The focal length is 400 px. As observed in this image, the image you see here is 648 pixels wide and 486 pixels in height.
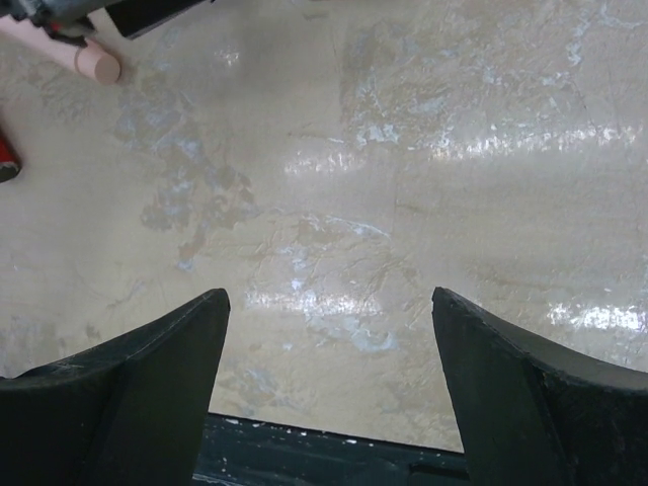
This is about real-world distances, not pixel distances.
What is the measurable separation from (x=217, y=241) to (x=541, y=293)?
9.61 inches

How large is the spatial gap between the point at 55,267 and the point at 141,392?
1.419 ft

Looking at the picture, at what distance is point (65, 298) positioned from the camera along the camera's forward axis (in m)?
0.428

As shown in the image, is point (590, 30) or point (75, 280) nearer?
point (590, 30)

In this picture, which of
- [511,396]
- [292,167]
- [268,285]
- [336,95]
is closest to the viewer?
[511,396]

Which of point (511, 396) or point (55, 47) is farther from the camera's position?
point (55, 47)

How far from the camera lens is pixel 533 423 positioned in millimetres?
74

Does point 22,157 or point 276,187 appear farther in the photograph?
point 22,157

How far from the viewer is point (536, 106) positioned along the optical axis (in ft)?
0.744

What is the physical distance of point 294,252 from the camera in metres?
0.306

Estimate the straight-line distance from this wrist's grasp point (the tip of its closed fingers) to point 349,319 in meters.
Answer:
0.152

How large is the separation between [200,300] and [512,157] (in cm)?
19.8

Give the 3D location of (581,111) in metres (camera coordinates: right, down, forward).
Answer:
(0.139, -0.076, 0.218)

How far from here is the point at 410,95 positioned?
0.831 ft

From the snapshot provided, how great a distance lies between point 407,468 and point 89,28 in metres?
0.346

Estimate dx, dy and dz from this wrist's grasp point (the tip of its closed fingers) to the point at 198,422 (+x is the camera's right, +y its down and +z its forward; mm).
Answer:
(-38, 33, -33)

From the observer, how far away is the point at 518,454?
8.0 centimetres

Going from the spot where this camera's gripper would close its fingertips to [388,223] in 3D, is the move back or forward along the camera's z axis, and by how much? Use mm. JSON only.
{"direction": "forward", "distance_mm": 123}

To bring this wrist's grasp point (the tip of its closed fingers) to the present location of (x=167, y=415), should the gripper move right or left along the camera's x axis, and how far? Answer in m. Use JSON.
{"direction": "left", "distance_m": 0.038}

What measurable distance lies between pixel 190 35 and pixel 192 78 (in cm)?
3.2

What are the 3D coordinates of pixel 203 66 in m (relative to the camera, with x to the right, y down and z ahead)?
(-0.102, -0.144, 0.311)

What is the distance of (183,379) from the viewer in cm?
10.5

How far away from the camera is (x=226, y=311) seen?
147 millimetres

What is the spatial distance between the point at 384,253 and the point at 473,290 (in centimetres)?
6.3

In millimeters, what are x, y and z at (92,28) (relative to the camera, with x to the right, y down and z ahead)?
(-128, -117, 210)

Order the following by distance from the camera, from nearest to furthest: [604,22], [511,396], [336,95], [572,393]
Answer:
1. [572,393]
2. [511,396]
3. [604,22]
4. [336,95]

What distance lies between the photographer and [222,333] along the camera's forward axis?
14.1 centimetres
